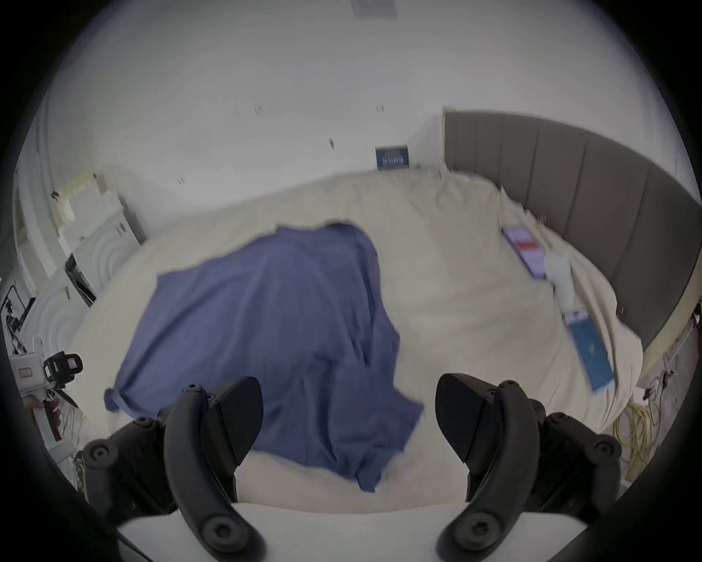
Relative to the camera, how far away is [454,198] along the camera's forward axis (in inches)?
21.74

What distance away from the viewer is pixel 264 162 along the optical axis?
949mm

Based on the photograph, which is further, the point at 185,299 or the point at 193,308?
the point at 185,299

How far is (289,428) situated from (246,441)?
17.5 cm

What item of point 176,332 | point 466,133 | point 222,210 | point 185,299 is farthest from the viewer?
point 222,210

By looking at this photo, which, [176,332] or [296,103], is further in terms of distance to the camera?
[296,103]

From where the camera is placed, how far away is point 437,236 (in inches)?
16.82

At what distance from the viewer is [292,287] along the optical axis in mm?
375

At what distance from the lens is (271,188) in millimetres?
1050

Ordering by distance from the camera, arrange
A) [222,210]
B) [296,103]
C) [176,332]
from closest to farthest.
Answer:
[176,332] → [296,103] → [222,210]

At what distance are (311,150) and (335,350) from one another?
1040mm

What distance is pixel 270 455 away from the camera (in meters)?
0.175

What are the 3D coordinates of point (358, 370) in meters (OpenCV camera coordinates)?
(0.009, 0.109, 0.240)

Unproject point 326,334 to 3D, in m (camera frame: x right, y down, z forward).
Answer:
(-0.036, 0.076, 0.290)

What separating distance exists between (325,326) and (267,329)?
101 mm

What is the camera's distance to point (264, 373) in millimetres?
261

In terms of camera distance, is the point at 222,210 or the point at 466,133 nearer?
the point at 466,133

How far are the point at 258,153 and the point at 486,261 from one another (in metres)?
1.148

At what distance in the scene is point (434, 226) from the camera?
1.506 ft

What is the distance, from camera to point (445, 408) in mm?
79

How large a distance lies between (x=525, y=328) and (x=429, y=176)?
71.0 cm

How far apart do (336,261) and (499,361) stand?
0.327 meters

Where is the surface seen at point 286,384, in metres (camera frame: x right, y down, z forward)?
(-0.087, 0.137, 0.247)
